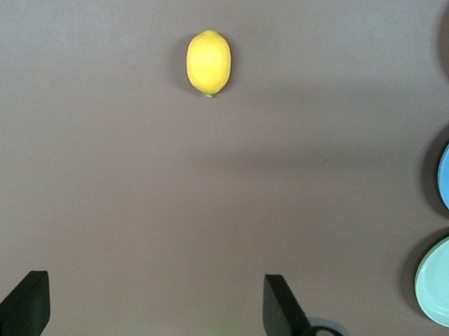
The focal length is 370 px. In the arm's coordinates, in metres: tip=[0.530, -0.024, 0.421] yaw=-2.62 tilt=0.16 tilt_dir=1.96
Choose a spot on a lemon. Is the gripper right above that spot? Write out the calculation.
Lemon: at (209, 56)
Where the gripper would land: (179, 128)
Error right in the image ~ 0.044 m
Error up in the image ~ 0.109 m
Image right, in the arm's axes = (cos(yaw), sin(yaw)) = (cos(-2.62), sin(-2.62)) = (-0.867, -0.498)
Image up, in the arm's axes = (-sin(yaw), cos(yaw)) = (0.498, -0.867)
Move = error right * image right + error up * image up = 0.044 * (-0.867, -0.498) + 0.109 * (0.498, -0.867) = (0.016, -0.116) m
Target = tip + move = (0.530, -0.024) + (0.016, -0.116) = (0.546, -0.140) m
Distance to move = sqrt(0.016**2 + (-0.116)**2) = 0.117 m
Lined up (within 0.02 m)? 0.117 >= 0.02, so no
